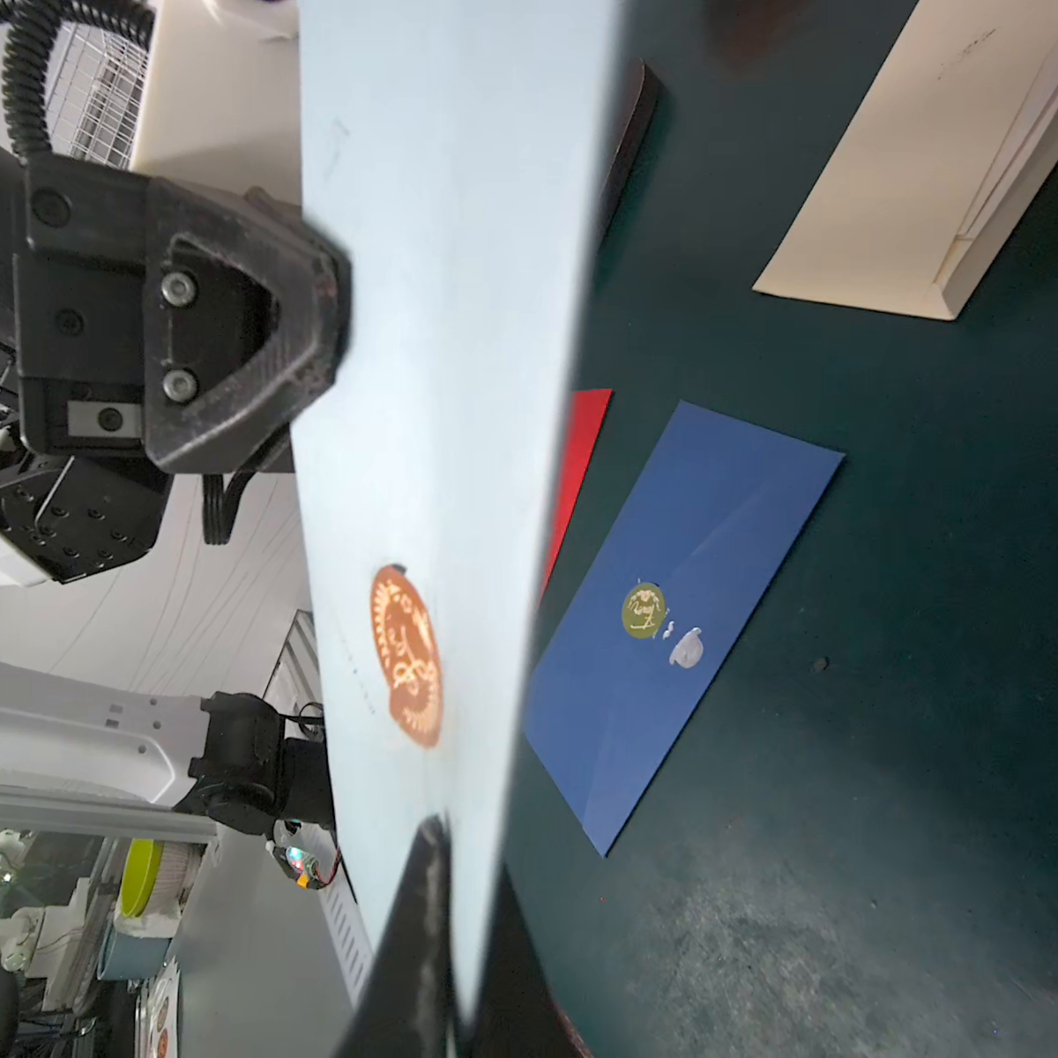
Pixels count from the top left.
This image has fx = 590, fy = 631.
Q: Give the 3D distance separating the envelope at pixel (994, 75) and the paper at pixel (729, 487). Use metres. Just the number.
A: 0.206
